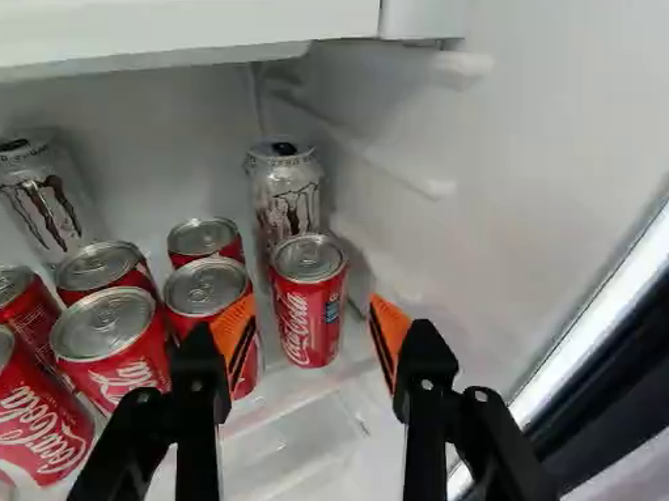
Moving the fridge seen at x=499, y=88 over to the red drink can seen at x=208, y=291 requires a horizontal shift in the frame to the left.
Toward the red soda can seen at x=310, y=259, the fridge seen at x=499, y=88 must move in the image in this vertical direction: down.
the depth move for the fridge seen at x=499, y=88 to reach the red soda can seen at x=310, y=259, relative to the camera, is farther
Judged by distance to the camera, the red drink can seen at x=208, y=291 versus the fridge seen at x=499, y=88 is farther.
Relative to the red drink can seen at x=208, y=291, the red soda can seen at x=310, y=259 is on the right in the image.
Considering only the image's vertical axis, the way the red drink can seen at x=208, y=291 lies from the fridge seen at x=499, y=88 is down.
